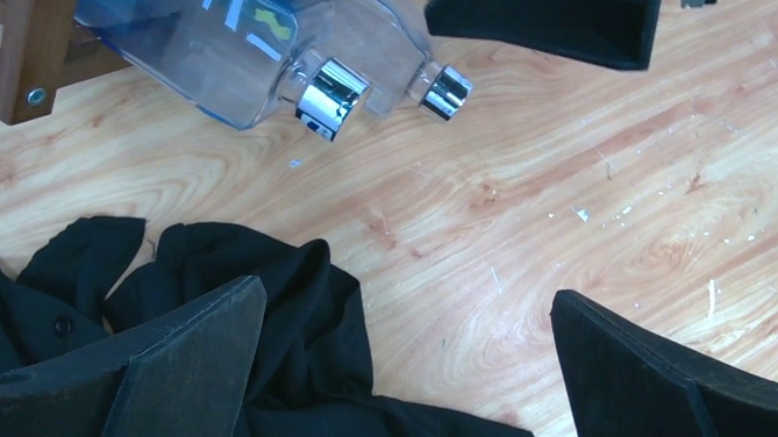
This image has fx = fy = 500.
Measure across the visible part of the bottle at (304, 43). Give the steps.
True span ≈ 16.9 cm
Endpoints: (106, 43), (429, 43)
Span in the image = 429 - 106 = 323 px
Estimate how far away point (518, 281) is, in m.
0.39
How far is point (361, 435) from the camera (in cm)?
28.3
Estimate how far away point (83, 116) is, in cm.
34.1
